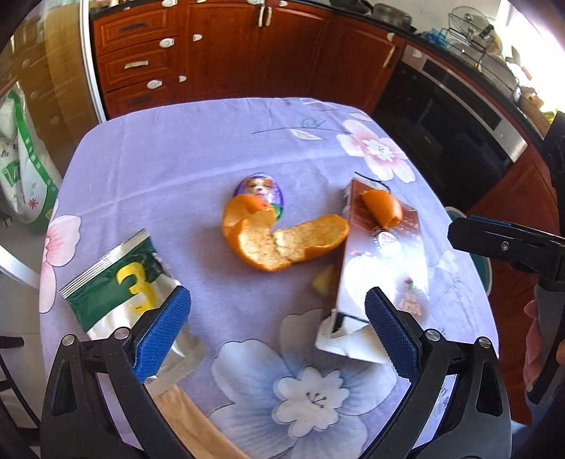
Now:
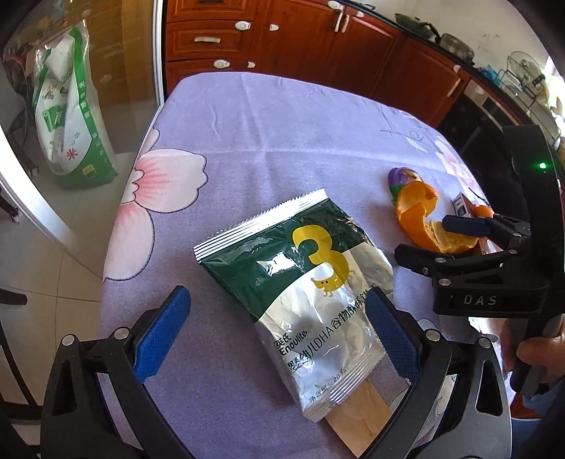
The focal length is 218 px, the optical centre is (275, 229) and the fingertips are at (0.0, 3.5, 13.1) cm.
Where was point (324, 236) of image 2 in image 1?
[141, 270]
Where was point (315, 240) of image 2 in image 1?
[135, 274]
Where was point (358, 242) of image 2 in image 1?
[158, 274]
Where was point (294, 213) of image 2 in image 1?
[120, 256]
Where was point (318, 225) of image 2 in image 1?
[138, 262]
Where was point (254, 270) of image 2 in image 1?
[90, 302]
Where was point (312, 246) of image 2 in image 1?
[133, 280]
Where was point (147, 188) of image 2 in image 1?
[52, 250]
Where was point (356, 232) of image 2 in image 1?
[157, 265]
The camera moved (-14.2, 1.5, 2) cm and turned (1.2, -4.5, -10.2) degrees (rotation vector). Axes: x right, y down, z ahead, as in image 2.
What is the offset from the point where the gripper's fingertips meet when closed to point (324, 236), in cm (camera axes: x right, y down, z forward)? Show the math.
In image 1: (141, 270)
Lens distortion: too large to triangulate
Depth by eye ≈ 14.5 cm
Right of the camera = (x - centre x) * depth / focal length = (324 - 275) * 14.5 / 218 = 3.3 cm
Down from the camera = (y - centre y) * depth / focal length = (236 - 229) * 14.5 / 218 = 0.5 cm
Offset = (right, down, depth) - fingertips = (3.3, 0.5, 14.5) - (0.0, 3.5, 13.1) = (3.3, -3.0, 1.4) cm
Between the fingers? no
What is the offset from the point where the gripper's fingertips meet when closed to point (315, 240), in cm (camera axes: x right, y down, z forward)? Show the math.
In image 1: (135, 274)
Lens distortion: too large to triangulate
Depth by eye ≈ 14.2 cm
Right of the camera = (x - centre x) * depth / focal length = (315 - 275) * 14.2 / 218 = 2.6 cm
Down from the camera = (y - centre y) * depth / focal length = (240 - 229) * 14.2 / 218 = 0.7 cm
Offset = (right, down, depth) - fingertips = (2.6, 0.7, 14.2) - (0.0, 3.5, 13.1) = (2.6, -2.8, 1.1) cm
Between the fingers? no
